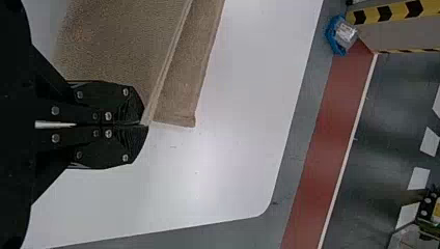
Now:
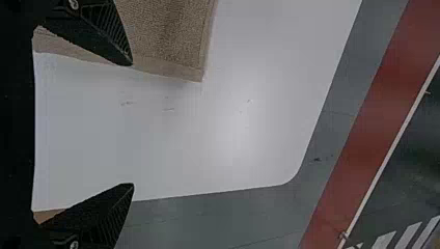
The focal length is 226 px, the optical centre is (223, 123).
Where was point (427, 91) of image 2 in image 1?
[354, 138]
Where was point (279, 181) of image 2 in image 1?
[254, 213]
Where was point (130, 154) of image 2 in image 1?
[136, 189]
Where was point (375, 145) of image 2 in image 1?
[322, 187]
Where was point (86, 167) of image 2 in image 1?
[97, 202]
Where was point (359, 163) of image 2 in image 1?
[311, 205]
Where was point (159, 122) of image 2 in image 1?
[162, 160]
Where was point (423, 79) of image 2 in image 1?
[350, 128]
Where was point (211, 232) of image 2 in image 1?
out of view
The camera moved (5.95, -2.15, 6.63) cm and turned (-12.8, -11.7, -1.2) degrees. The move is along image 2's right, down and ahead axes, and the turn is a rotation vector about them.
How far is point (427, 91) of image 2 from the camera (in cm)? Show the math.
Match in image 1: (354, 138)
Lens distortion: small
With the camera's turn undone = (354, 138) rotated by (12.8, 11.7, 1.2) degrees = (427, 89)
Disparity in y = 89 - 91 = -2 px, too small to triangulate
Depth ~ 231.3 cm
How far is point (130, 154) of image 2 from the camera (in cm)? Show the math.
Match in image 1: (136, 189)
Lens distortion: small
With the camera's turn undone = (136, 189) rotated by (12.8, 11.7, 1.2) degrees = (187, 133)
Disparity in x = 187 - 130 = 57 px
Pixels from centre = 187 - 223 = -36 px
Depth = (focal length * move right - pixels from centre * move ahead) / disparity = (226 * 5.95 - (-36) * 6.63) / 57 = (1344.7 - (-238.68)) / 57 = 1583.38 / 57 = 27.8 cm
